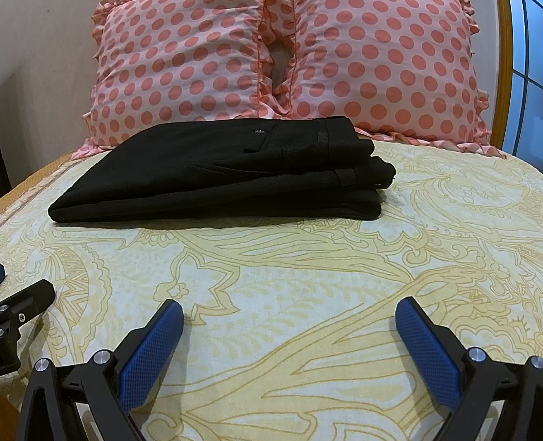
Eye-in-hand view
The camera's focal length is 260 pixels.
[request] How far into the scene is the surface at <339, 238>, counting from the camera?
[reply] Approx. 0.163 metres.
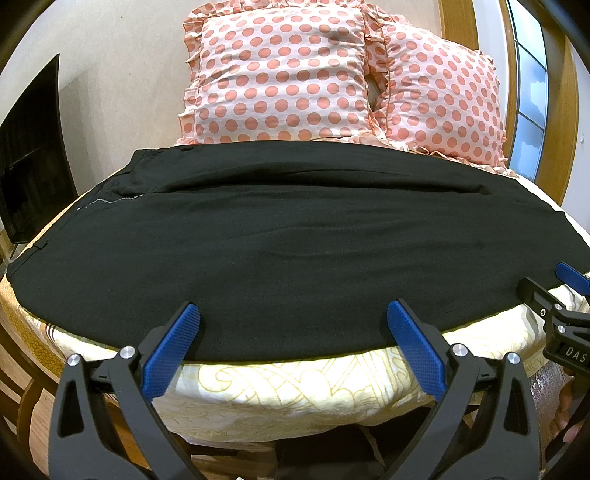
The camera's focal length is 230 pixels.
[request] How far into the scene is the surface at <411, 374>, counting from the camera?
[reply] Approx. 0.081 metres.
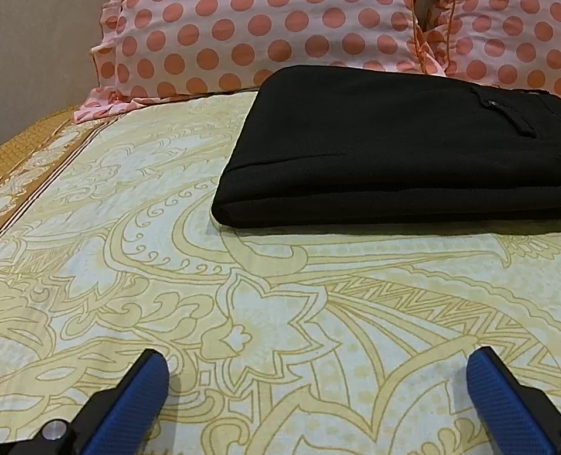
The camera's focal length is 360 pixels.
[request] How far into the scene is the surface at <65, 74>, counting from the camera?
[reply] Approx. 0.560 metres.
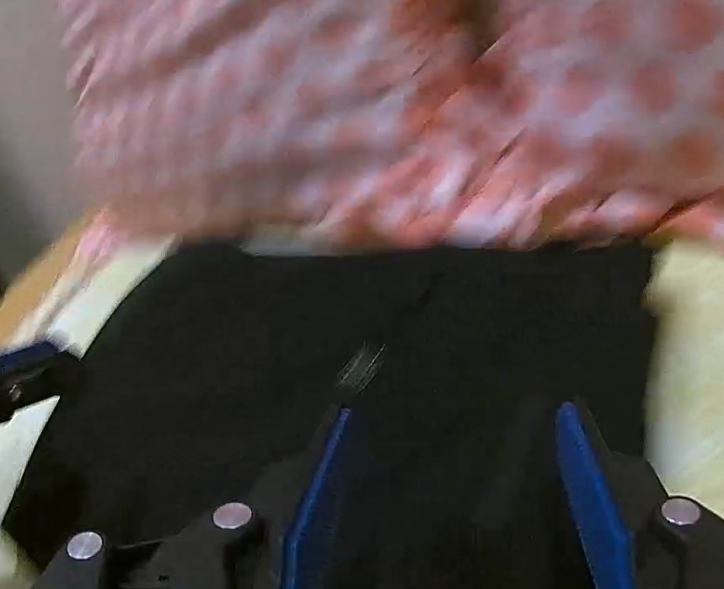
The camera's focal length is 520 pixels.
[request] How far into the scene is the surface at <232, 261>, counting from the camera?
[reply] Approx. 0.316 metres.
